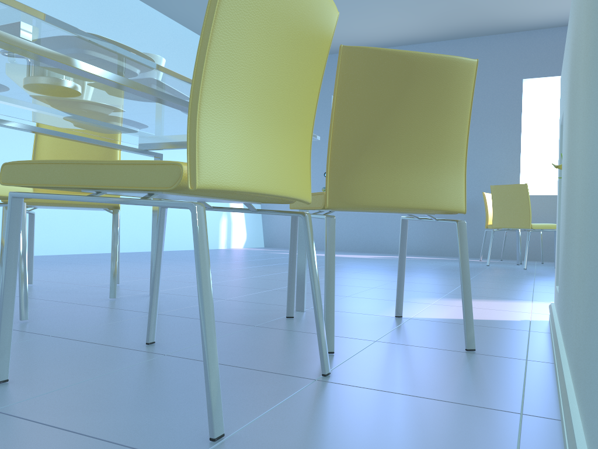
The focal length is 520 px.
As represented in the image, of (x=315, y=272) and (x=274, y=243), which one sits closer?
(x=315, y=272)

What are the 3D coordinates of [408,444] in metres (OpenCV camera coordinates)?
(0.15, 0.29, 0.69)

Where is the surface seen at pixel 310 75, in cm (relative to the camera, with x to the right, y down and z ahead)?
(2, -27, 94)

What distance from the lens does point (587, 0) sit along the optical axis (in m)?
0.71

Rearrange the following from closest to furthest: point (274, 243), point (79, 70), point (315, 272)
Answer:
1. point (79, 70)
2. point (315, 272)
3. point (274, 243)

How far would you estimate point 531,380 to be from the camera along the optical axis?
1007 mm

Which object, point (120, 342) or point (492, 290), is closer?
point (120, 342)

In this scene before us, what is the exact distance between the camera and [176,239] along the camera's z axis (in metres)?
5.42

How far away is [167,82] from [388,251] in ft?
17.6

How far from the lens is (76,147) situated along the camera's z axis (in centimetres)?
223

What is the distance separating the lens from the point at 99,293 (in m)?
2.04

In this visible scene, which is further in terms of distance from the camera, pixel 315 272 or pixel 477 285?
pixel 477 285

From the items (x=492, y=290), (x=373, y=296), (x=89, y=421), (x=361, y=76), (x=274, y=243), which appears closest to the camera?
(x=89, y=421)

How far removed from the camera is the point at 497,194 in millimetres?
4435

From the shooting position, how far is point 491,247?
450 cm

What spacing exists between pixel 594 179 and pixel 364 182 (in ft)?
2.28

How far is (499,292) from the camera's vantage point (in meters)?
2.49

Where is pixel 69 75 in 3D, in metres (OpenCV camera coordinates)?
(-0.47, -0.30, 1.06)

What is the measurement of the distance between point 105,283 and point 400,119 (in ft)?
5.56

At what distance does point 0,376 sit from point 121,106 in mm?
713

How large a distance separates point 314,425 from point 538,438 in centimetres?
31

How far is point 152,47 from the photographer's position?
5277mm

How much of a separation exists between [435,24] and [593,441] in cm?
571
